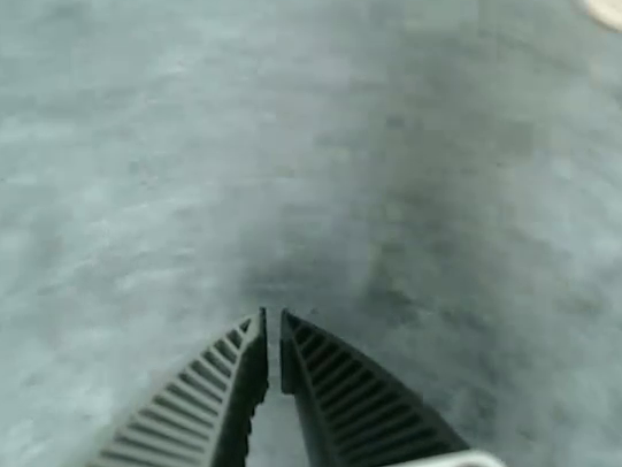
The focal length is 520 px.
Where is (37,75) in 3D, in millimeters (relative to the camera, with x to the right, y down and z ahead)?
(-80, -46, 154)

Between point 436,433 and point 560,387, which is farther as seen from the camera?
point 560,387

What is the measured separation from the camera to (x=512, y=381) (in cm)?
14.9

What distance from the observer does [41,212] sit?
15.3 centimetres

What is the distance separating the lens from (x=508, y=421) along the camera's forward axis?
0.486 ft

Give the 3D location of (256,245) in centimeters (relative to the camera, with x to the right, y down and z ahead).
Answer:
(-1.5, 0.3, 15.0)

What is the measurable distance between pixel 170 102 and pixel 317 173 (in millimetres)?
47

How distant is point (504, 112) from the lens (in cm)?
15.0

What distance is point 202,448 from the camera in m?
0.083

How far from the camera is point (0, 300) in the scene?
0.152 meters

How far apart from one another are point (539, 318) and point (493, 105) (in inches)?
2.45

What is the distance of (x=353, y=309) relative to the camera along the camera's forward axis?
15.0cm

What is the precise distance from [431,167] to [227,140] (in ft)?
0.195

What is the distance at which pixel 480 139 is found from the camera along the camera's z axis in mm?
150

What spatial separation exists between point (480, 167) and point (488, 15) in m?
0.044

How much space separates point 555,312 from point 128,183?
0.419 ft

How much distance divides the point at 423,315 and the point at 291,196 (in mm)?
51

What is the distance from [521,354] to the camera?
0.149 m

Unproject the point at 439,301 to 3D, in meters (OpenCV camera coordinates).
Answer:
(0.037, 0.020, 0.151)

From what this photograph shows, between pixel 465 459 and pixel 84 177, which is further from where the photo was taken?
pixel 84 177
